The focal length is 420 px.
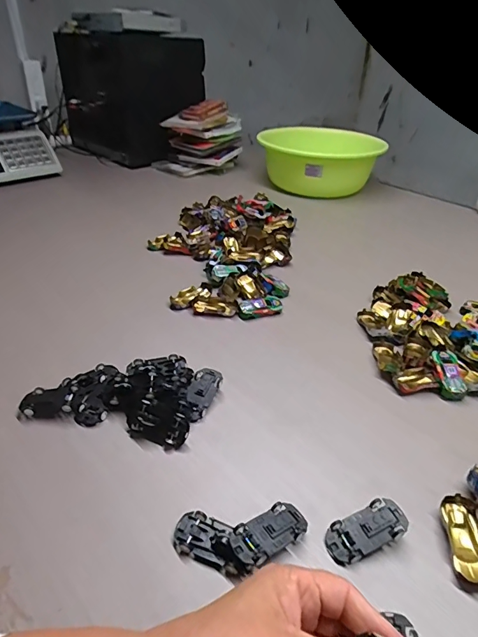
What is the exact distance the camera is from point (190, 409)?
0.432 metres

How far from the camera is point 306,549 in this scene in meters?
0.326

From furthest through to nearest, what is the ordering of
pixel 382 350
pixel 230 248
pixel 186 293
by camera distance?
pixel 230 248, pixel 186 293, pixel 382 350

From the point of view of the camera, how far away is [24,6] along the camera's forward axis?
115.3 centimetres

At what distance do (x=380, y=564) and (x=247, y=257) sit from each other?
49.3 centimetres

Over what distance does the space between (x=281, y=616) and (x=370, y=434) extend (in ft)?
0.816

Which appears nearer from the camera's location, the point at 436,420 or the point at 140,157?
the point at 436,420

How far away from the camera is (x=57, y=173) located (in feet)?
3.617

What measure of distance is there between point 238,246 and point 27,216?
2.220ft

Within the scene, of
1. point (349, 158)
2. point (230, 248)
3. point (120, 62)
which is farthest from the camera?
point (120, 62)

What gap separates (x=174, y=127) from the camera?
107.0 centimetres

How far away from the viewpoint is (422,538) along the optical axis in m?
0.338

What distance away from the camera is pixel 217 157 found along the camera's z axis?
1.140 metres

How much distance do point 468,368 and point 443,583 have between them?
0.837 ft

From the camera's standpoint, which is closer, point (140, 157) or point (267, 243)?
point (267, 243)

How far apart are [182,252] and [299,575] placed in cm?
58.7

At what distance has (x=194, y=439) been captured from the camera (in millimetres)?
409

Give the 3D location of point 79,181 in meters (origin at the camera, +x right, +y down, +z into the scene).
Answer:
(-0.450, -0.388, 1.183)

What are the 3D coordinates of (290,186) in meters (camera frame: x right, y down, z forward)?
(0.124, -0.314, 0.997)

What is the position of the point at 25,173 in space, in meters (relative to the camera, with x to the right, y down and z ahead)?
(-0.534, -0.362, 1.045)

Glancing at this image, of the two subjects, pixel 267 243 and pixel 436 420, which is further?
pixel 267 243

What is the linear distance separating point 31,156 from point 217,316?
784 millimetres

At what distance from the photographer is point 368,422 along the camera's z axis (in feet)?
1.476
